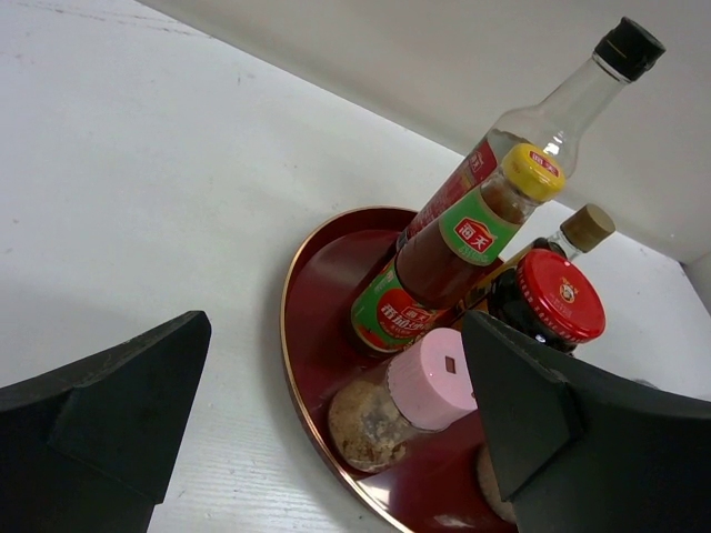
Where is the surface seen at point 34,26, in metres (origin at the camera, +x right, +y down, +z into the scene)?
(-0.283, -0.224, 0.390)

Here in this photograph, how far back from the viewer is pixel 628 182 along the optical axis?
681mm

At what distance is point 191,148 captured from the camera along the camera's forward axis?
0.390 metres

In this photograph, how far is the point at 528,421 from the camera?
0.096 m

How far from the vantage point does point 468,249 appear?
0.248 meters

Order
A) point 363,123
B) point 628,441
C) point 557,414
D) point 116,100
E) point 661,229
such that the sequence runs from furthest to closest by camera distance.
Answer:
point 661,229, point 363,123, point 116,100, point 557,414, point 628,441

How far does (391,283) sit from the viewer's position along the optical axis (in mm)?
291

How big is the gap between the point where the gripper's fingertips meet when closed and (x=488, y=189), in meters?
0.133

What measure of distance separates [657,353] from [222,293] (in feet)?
1.816

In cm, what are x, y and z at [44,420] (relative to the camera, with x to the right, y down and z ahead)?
(-5.0, 2.5, 7.1)

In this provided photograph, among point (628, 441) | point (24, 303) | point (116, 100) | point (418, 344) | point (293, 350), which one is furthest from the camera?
point (116, 100)

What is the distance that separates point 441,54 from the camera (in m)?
0.547

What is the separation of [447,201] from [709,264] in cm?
75.0

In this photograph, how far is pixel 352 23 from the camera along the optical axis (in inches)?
20.66

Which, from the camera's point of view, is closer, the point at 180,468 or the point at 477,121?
the point at 180,468

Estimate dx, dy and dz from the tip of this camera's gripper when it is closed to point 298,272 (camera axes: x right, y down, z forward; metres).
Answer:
(-0.035, -0.017, 0.200)

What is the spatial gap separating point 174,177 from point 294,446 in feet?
0.780

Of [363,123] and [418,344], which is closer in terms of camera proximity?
[418,344]

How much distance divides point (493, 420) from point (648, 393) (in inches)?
1.89

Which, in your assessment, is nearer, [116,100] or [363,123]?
[116,100]

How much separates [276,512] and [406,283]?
0.519ft

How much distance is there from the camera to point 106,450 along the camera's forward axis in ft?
0.292

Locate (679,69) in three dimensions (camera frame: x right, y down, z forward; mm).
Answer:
(418, -256, 540)

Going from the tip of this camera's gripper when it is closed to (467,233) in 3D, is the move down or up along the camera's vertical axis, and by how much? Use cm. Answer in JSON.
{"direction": "up", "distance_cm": 3.9}

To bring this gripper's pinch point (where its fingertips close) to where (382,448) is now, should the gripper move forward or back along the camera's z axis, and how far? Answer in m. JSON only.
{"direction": "forward", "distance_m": 0.114}

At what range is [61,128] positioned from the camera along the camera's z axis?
0.339 meters

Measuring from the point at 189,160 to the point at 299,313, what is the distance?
172 millimetres
